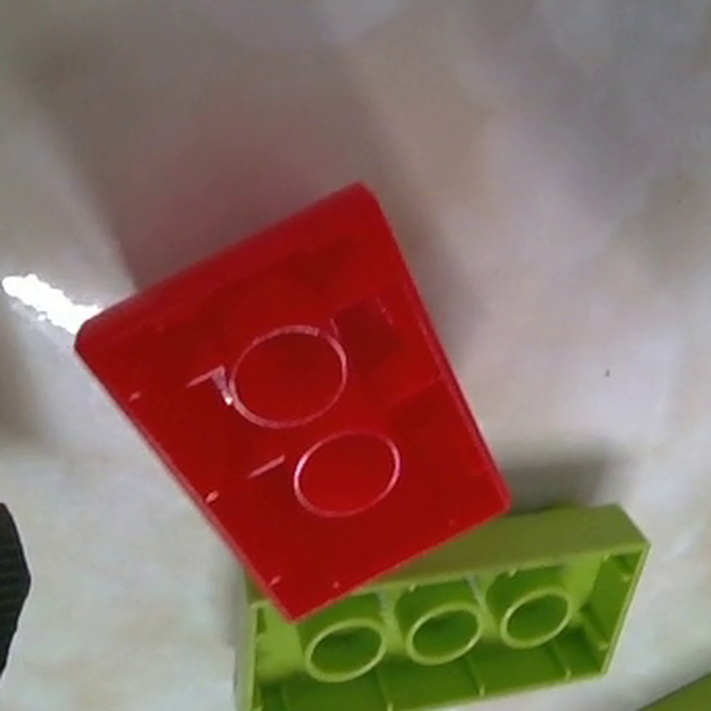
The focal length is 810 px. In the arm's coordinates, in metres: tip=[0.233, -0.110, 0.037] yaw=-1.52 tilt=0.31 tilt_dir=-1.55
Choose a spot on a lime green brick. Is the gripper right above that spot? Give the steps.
Lime green brick: at (442, 637)
Going straight down, the gripper lands at: (362, 524)
Offset right in the image: about 0.017 m
Offset up in the image: about -0.042 m
Image right, in the arm's axes = (cos(yaw), sin(yaw)) = (cos(-1.52), sin(-1.52)) = (0.051, -0.999)
Image up, in the arm's axes = (-sin(yaw), cos(yaw)) = (0.999, 0.051)
Move = offset right * image right + offset up * image up = 0.017 * (0.051, -0.999) + (-0.042) * (0.999, 0.051) = (-0.041, -0.019) m
Goal = tip + move = (0.233, -0.110) + (-0.041, -0.019) = (0.192, -0.129) m
Distance to move = sqrt((-0.041)^2 + (-0.019)^2) = 0.045 m
Lined up (within 0.02 m)? 0.045 >= 0.02, so no
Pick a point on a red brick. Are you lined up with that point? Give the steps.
Red brick: at (295, 392)
Going straight down, the gripper lands at: (362, 524)
Offset right in the image: about -0.008 m
Offset up in the image: about 0.020 m
Image right, in the arm's axes = (cos(yaw), sin(yaw)) = (cos(-1.52), sin(-1.52)) = (0.051, -0.999)
Image up, in the arm's axes = (-sin(yaw), cos(yaw)) = (0.999, 0.051)
Move = offset right * image right + offset up * image up = -0.008 * (0.051, -0.999) + 0.020 * (0.999, 0.051) = (0.020, 0.009) m
Goal = tip + move = (0.233, -0.110) + (0.020, 0.009) = (0.253, -0.101) m
Distance to move = sqrt(0.020^2 + 0.009^2) = 0.022 m
Lined up (within 0.02 m)? 0.022 >= 0.02, so no
